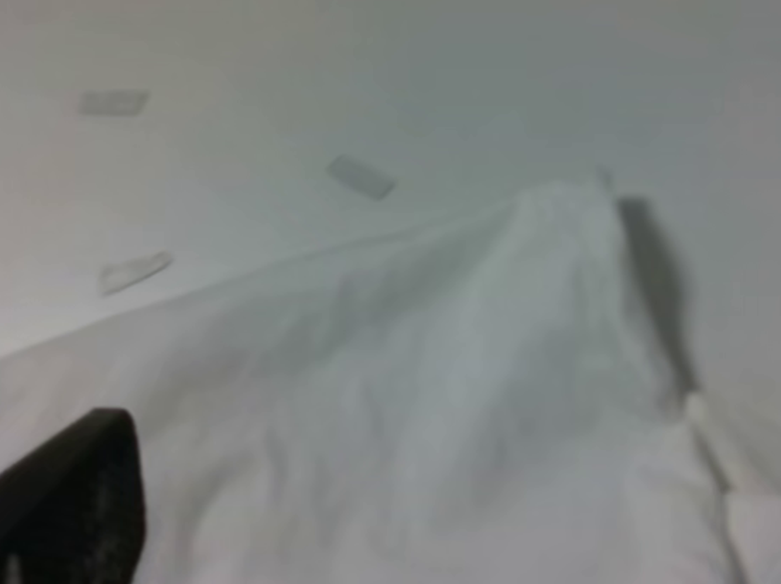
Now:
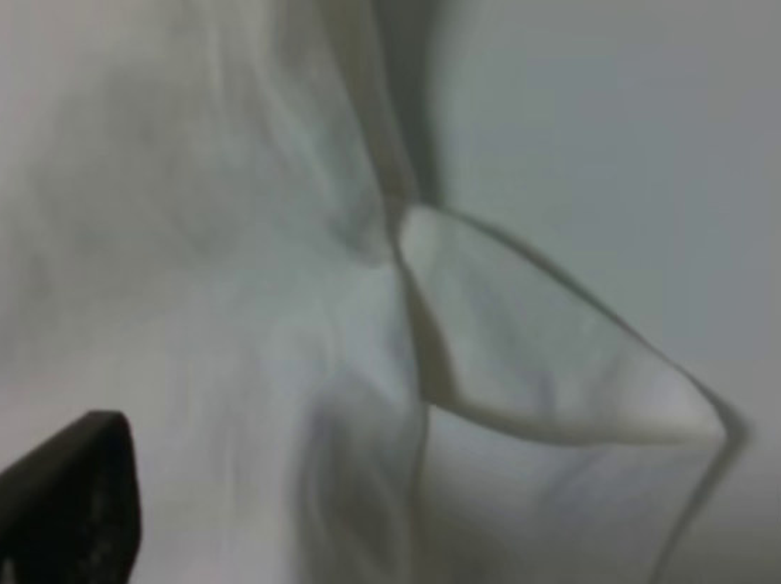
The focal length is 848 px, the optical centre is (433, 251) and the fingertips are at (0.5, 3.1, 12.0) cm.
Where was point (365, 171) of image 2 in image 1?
[664, 372]
